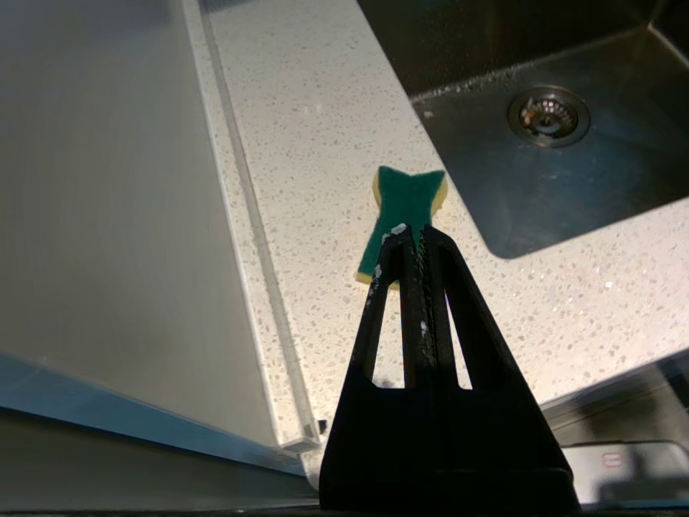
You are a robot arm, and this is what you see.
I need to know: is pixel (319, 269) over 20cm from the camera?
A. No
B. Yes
B
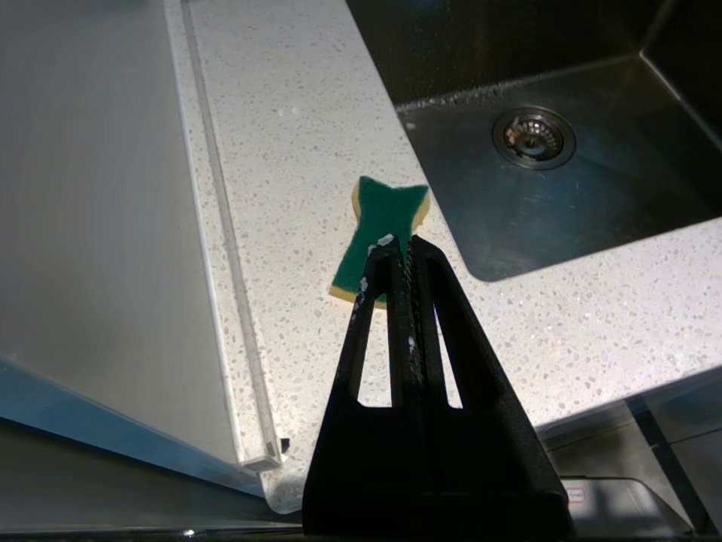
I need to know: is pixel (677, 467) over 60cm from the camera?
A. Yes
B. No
A
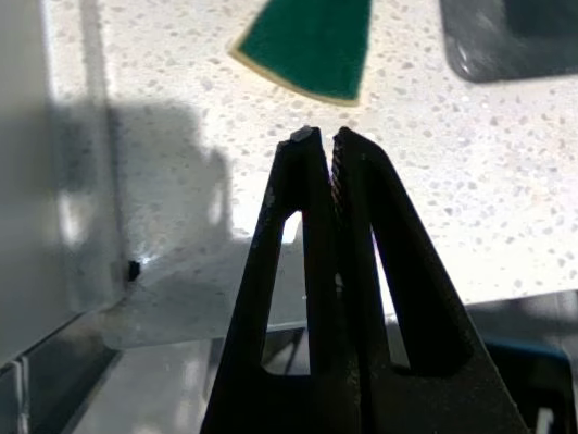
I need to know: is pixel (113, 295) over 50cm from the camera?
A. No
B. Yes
A
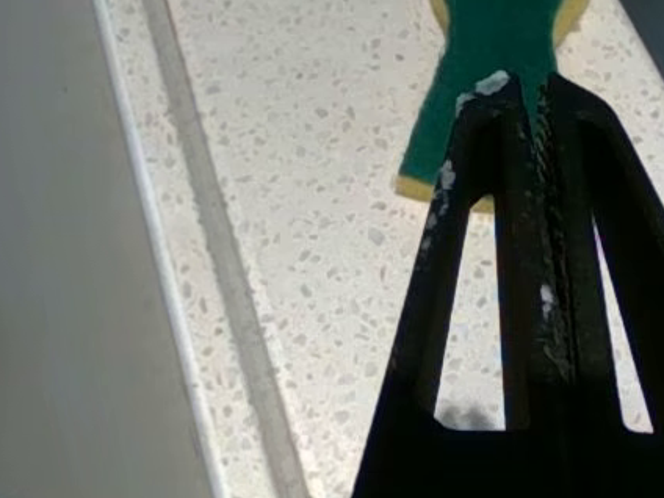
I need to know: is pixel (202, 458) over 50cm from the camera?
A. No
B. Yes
A
